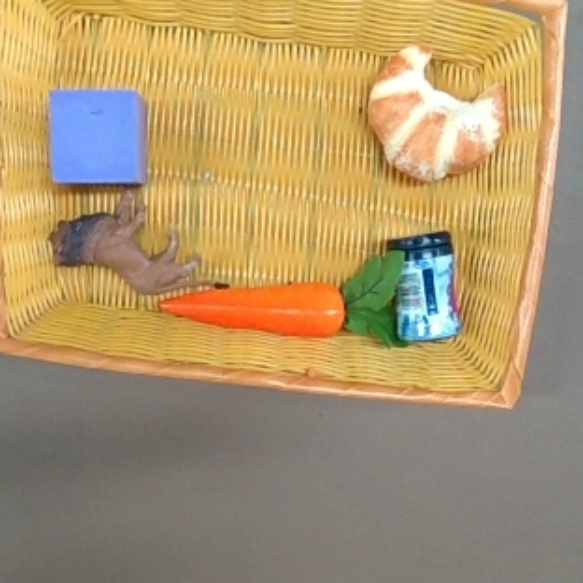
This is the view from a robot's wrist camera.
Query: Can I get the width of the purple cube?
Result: Approximately 6.5 cm.
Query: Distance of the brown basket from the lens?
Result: It's about 54.6 cm away.
